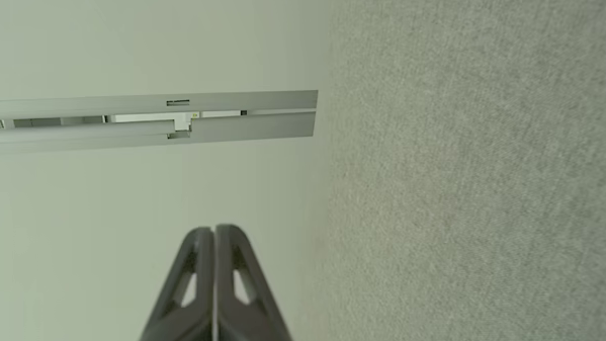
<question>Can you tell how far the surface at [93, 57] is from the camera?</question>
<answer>Roughly 26.7 inches.</answer>
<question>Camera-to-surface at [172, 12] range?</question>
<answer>Roughly 26.8 inches.</answer>
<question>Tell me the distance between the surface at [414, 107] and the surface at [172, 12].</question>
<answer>Roughly 20.1 inches.</answer>
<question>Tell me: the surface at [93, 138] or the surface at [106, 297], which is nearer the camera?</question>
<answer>The surface at [93, 138].</answer>
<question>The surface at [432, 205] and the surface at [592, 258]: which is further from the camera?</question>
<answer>The surface at [432, 205].</answer>
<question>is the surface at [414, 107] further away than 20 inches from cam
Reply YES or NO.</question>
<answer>NO.</answer>
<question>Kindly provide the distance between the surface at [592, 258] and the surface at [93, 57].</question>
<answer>Roughly 26.1 inches.</answer>
